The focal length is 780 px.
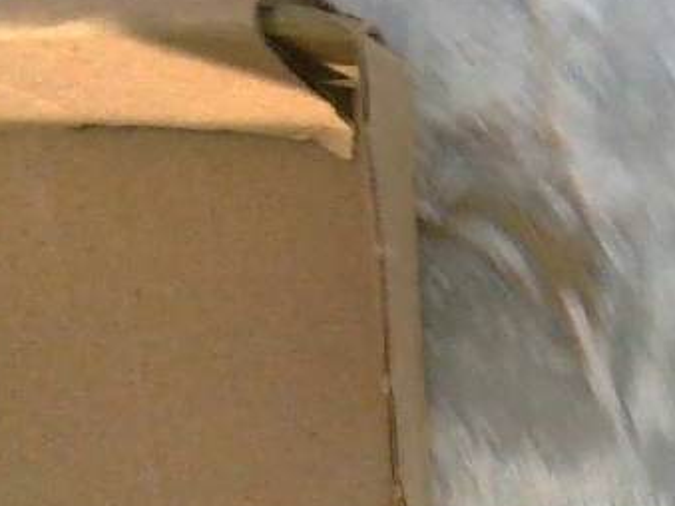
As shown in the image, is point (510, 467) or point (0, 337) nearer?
point (510, 467)

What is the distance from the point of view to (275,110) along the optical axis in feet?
0.330

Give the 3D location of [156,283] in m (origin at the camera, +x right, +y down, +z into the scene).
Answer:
(-0.028, 0.005, 0.123)

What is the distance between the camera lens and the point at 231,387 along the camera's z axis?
12.2cm

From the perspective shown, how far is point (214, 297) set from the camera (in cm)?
12.0

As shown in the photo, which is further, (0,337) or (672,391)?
(0,337)

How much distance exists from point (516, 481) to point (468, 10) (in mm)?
68

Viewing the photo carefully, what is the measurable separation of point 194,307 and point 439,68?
0.051 meters

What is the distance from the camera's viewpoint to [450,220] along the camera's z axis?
0.112 meters

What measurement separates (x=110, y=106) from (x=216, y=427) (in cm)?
5.1

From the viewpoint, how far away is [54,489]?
0.139m

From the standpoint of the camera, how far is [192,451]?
0.127 meters

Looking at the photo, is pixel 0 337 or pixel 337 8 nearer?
pixel 337 8

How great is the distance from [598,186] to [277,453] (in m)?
0.063

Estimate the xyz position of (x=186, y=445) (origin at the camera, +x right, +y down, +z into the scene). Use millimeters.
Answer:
(-25, 31, 127)

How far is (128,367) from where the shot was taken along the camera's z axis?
0.128 m

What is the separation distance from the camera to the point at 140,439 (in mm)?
130

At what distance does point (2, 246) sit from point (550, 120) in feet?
0.291

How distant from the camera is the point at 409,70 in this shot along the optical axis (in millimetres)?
109

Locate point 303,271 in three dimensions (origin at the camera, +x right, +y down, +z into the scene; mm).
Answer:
(-5, 3, 114)

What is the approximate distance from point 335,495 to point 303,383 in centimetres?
1.9
